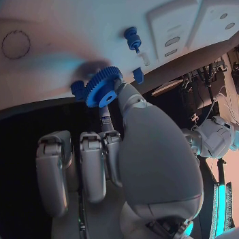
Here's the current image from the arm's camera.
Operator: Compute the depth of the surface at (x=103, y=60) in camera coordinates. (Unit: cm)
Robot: About 11 cm.
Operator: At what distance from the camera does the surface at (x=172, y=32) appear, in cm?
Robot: About 8 cm.
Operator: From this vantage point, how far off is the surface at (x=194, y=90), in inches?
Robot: About 42 in.
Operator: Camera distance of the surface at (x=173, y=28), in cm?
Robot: About 7 cm.
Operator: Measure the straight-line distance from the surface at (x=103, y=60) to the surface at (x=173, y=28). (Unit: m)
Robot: About 0.09 m.
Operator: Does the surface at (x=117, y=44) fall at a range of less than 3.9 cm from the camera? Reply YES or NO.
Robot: NO.
